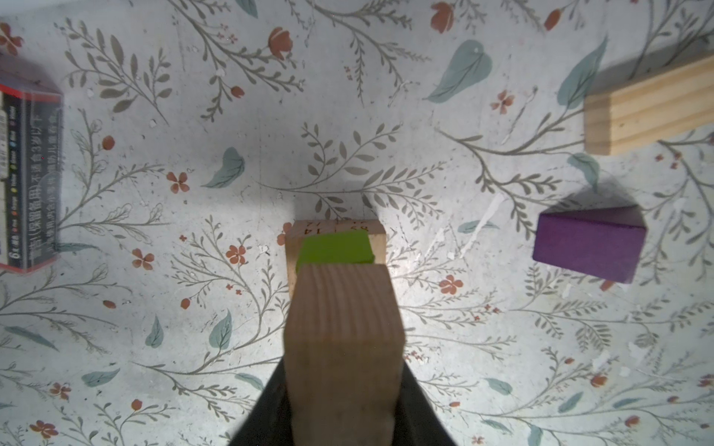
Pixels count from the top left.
(1) Could you check which is nearer to the camera, the spot at pixel 237,258 or the spot at pixel 185,109?
Solution: The spot at pixel 185,109
(2) Which is more close to camera, the spot at pixel 359,280 or the spot at pixel 530,147?
Solution: The spot at pixel 359,280
(3) Distance from camera: which is greater, the spot at pixel 412,194 or the spot at pixel 47,356?
Solution: The spot at pixel 47,356
(4) what depth is the spot at pixel 616,84 at
Roughly is fine. Say it as you would aloud.
Solution: Five inches
